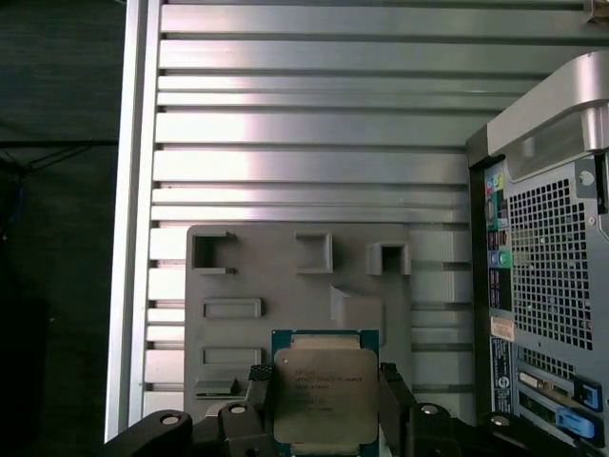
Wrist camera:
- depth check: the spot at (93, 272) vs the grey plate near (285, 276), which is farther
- The spot at (93, 272).
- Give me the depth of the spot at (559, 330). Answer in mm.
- 258 millimetres.
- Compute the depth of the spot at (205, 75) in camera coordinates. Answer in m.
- 0.392 metres.
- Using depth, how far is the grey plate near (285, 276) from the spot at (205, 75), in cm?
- 22.5 centimetres.
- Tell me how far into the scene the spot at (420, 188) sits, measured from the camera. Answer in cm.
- 38.3 centimetres.
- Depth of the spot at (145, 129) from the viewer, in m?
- 0.386 metres.
